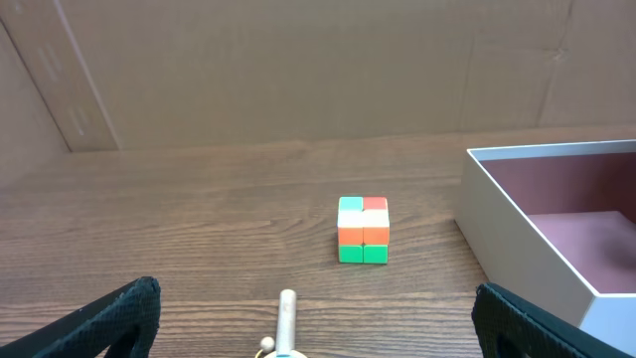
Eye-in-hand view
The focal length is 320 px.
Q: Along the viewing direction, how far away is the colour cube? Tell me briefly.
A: From where the picture was taken, the colour cube is about 32.1 cm away.
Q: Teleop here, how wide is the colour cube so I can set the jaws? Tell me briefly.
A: The width of the colour cube is 4.8 cm.
